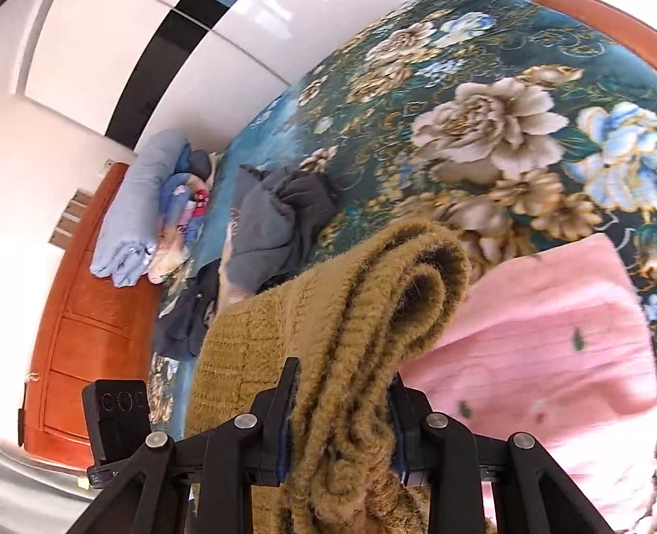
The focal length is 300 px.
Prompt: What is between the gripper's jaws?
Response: a folded mustard-brown knit garment

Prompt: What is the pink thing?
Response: a folded piece of fabric

Prompt: Guess how far the surface at (206, 256) is from the lens. (in m) No need to be exact. Answer in JSON.
Response: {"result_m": 1.04}

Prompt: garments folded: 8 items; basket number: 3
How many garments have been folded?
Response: 8 items

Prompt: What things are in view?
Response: bed, floral bedspread, folded clothes, blue blanket, cabinet, gripper

Prompt: What's the distance to the rolled blue quilt at (142, 213) from the camera position (m)? No need to be exact. Answer in JSON.
Response: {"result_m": 1.00}

